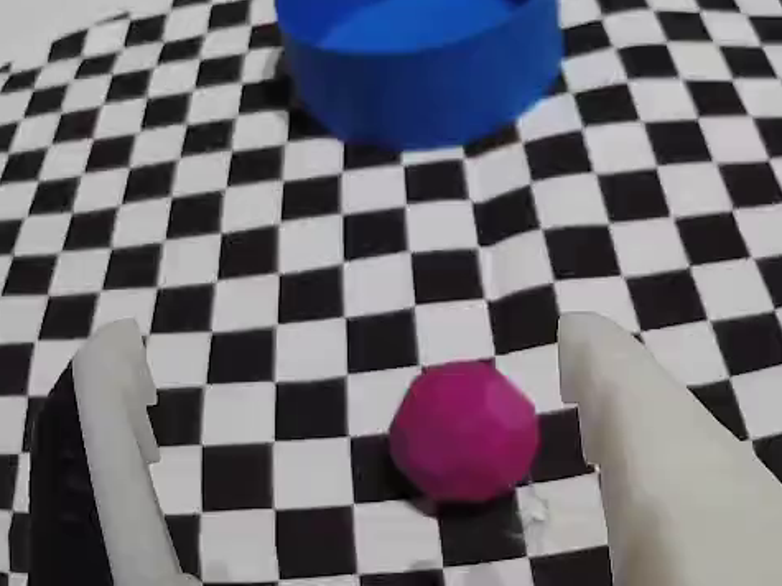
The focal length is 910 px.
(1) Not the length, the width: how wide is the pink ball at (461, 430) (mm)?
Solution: 33
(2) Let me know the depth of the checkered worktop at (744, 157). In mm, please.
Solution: 286
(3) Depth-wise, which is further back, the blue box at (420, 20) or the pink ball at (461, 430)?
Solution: blue box
